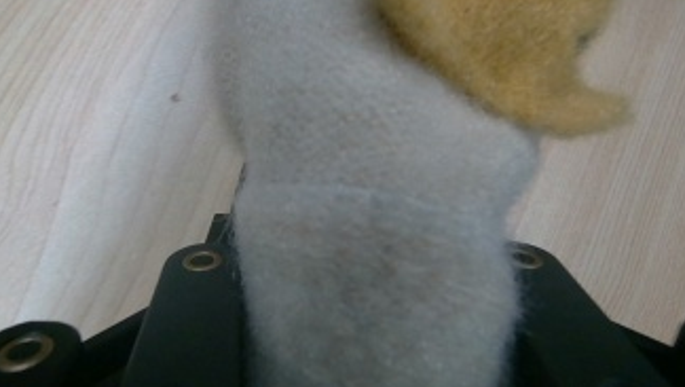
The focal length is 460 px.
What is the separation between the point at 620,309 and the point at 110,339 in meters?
0.207

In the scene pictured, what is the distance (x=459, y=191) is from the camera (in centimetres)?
7.0

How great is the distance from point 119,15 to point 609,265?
237mm

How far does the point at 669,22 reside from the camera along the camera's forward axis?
242 mm

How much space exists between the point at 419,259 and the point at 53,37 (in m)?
0.191

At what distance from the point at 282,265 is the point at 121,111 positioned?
0.146 metres

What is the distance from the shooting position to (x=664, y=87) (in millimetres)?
233

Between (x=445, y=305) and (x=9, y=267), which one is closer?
(x=445, y=305)

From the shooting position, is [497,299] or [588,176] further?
[588,176]

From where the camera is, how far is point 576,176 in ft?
0.701

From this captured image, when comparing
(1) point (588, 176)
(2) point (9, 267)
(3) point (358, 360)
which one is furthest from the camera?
(1) point (588, 176)

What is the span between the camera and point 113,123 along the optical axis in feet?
0.587

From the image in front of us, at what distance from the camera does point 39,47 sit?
0.590ft

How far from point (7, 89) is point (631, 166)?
27.2 cm

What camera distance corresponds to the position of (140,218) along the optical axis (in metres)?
0.173

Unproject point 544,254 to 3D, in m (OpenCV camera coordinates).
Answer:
(0.036, 0.011, 0.086)

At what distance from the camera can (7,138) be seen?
170 millimetres

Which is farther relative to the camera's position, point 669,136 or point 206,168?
point 669,136

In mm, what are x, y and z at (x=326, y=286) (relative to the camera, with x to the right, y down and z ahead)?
(-2, 13, 65)

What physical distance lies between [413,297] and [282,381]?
0.022 m

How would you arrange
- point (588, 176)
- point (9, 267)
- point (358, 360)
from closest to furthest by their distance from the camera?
point (358, 360)
point (9, 267)
point (588, 176)

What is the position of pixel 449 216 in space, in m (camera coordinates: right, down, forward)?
(0.015, 0.003, 0.068)

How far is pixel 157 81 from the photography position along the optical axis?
186 millimetres
